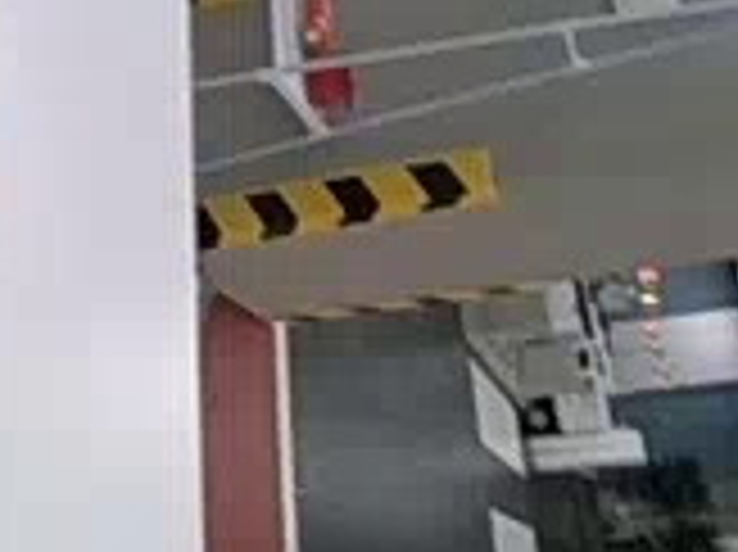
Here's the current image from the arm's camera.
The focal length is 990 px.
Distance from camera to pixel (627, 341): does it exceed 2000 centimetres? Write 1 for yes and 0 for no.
0
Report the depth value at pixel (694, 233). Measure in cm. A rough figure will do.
roughly 250 centimetres
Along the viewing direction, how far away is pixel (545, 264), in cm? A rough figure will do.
roughly 263 centimetres
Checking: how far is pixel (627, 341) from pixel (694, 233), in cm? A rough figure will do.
roughly 1205 centimetres
